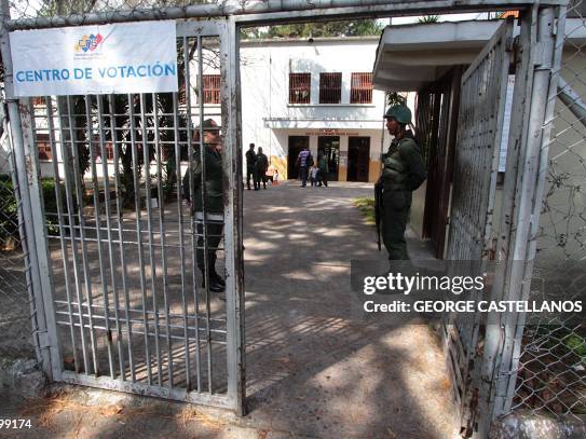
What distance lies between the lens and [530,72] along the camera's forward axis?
1.76 m

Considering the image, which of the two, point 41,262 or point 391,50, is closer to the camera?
point 41,262

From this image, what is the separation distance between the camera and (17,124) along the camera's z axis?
7.72 ft

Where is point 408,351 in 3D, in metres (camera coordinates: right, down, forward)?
(0.95, 1.09, 3.21)

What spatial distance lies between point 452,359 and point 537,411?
2.10 ft

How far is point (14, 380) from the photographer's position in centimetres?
265

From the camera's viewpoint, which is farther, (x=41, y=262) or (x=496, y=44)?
(x=41, y=262)

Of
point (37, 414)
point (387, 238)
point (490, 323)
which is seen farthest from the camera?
point (387, 238)

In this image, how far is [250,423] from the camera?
238cm

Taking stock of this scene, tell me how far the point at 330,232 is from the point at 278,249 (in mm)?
1546

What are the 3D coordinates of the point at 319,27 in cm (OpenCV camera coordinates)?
(201, -1431, 2895)

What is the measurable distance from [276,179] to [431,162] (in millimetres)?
12367

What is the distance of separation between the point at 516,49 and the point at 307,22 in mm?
1021

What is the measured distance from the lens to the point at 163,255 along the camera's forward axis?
2301mm

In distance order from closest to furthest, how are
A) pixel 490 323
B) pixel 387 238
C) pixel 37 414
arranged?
pixel 490 323
pixel 37 414
pixel 387 238

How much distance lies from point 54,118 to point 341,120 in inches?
709

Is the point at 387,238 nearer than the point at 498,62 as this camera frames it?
No

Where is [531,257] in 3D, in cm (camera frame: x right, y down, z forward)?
(116, 18, 189)

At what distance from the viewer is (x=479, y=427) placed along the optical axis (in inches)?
85.6

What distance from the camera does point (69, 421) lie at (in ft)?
7.96

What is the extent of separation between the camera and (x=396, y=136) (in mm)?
4204

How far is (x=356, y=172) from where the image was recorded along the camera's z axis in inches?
816

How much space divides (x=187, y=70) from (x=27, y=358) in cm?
239
